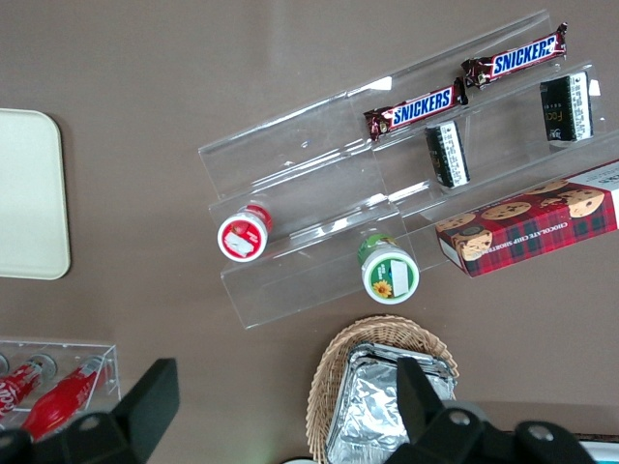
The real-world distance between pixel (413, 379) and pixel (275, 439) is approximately 0.63 m.
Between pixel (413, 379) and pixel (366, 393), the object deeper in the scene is pixel (366, 393).
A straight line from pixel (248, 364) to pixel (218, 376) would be 0.05 m long.
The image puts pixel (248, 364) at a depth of 0.63 m.
